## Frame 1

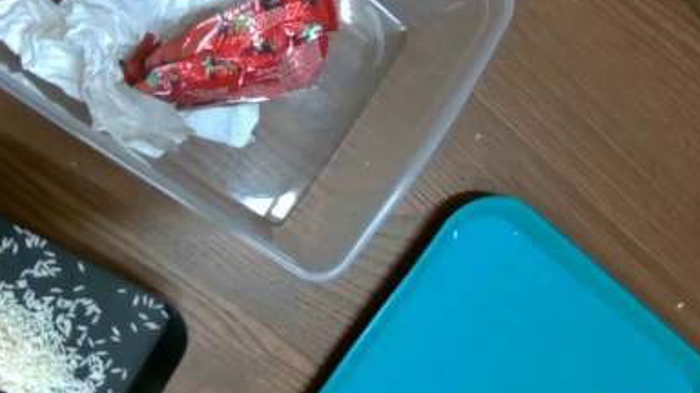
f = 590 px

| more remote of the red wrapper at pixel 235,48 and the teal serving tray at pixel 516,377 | the teal serving tray |
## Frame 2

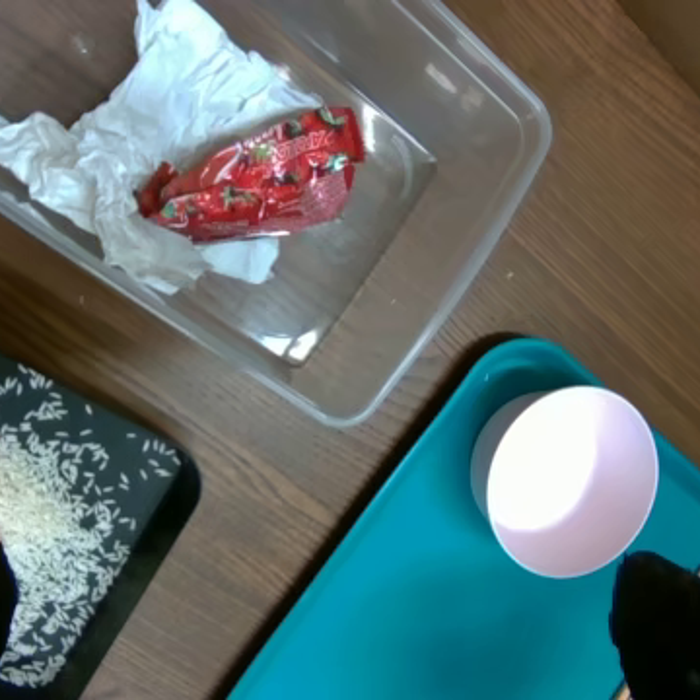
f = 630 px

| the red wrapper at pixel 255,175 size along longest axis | 11.3cm |
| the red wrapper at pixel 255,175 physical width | 5.0cm |
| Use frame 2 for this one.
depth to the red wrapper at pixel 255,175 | 30.7cm |
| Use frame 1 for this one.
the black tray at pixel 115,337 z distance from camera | 36.2cm |
